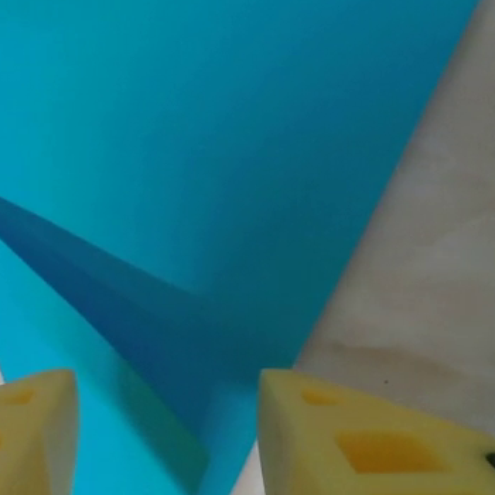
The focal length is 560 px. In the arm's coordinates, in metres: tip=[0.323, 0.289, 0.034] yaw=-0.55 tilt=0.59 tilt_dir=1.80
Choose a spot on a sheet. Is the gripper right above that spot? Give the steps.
Sheet: at (251, 53)
Spot straight below the gripper: (215, 354)
Offset right in the picture ≈ 0.008 m
Offset up in the picture ≈ 0.060 m
Picture right, in the arm's axes = (cos(yaw), sin(yaw)) = (cos(-0.55), sin(-0.55)) = (0.853, -0.523)
Picture up, in the arm's axes = (-sin(yaw), cos(yaw)) = (0.523, 0.853)
Move = offset right × picture right + offset up × picture up = 0.008 × (0.853, -0.523) + 0.060 × (0.523, 0.853) = (0.038, 0.047) m
Target = tip + move = (0.323, 0.289) + (0.038, 0.047) = (0.361, 0.336) m
Distance to move = √(0.038² + 0.047²) = 0.060 m
Lined up (within 0.02 m)? 0.060 ≥ 0.02, so no
